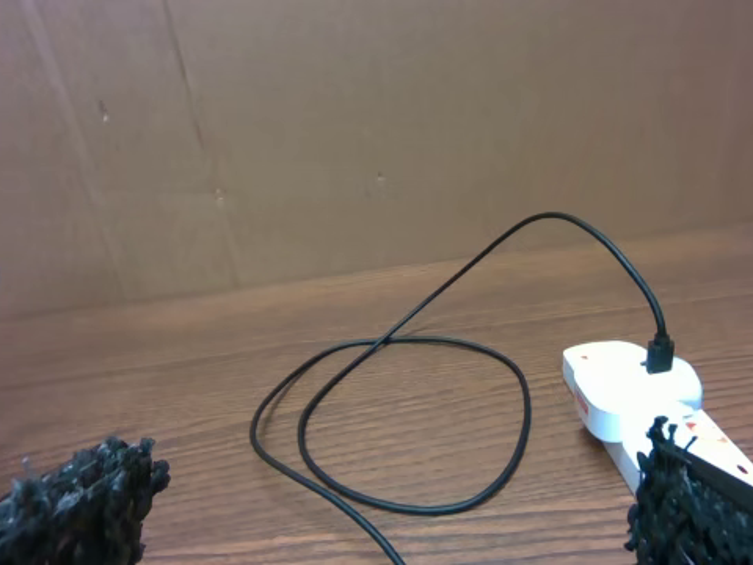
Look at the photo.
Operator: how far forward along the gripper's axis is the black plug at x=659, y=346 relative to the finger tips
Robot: 18.4 cm
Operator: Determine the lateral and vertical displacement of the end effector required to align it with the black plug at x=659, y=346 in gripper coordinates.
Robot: 15.2 cm to the right, then 8.8 cm down
